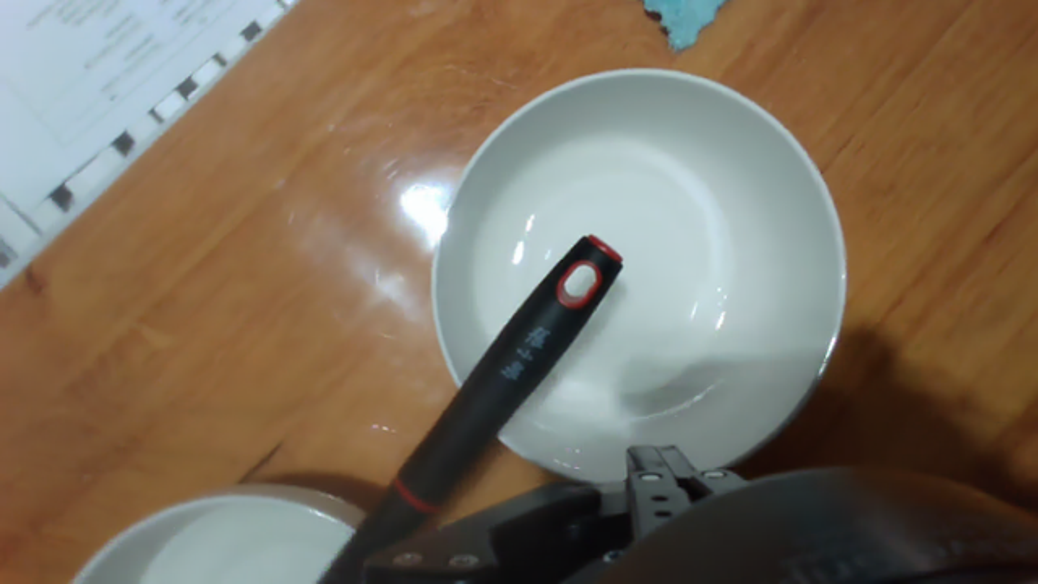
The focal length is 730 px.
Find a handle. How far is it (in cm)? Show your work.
Position in the image: (531, 343)
Edges: (451, 404), (493, 437)
Size in the image = sqrt((493 - 451)**2 + (437 - 404)**2) = 53 px
Real size ~ 2.2 cm
Depth = focal length * real size / size in the image = 730 * 2.2 / 53 = 30.3 cm
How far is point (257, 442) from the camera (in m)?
0.404
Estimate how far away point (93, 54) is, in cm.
40.1
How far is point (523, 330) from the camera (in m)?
0.285
